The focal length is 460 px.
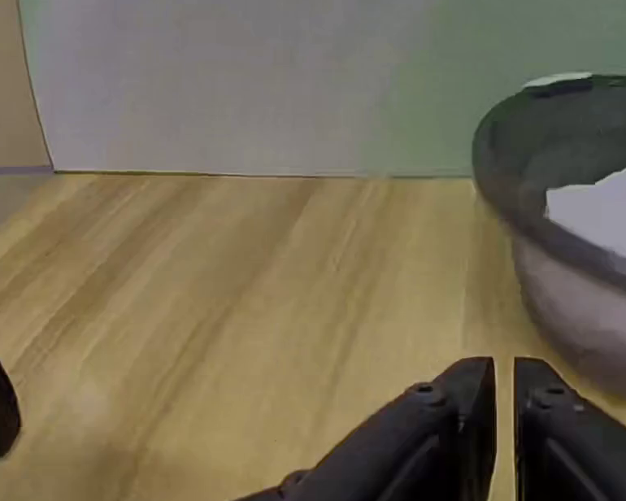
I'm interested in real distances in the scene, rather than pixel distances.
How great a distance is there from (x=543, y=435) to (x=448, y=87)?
50.9cm

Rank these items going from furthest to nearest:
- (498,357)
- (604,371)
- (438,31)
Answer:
1. (438,31)
2. (498,357)
3. (604,371)

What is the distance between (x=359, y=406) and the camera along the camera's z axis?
332mm

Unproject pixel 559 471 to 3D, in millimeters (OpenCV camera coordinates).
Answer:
(39, 41, 69)

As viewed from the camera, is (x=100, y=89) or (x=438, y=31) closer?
(x=438, y=31)

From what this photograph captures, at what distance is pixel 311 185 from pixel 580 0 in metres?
0.414

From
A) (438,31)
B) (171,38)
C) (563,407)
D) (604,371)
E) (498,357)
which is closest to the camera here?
(563,407)

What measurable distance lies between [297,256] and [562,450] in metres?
0.437

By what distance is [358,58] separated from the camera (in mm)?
533

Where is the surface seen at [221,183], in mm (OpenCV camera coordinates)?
(-137, -93, 686)

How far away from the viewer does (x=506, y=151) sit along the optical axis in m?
0.334

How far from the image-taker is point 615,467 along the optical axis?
0.190ft

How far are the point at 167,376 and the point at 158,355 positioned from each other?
30mm

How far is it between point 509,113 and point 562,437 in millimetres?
348

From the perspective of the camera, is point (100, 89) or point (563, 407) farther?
point (100, 89)

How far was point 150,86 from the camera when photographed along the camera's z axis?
0.665 meters

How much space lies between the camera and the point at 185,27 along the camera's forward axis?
0.593 meters

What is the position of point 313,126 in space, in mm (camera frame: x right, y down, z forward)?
(-4, -161, 606)

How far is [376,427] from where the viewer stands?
8.2 cm

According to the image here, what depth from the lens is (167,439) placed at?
341 mm

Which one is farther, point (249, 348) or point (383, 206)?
point (383, 206)

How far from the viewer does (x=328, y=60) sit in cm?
54.9

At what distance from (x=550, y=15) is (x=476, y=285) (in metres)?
0.317
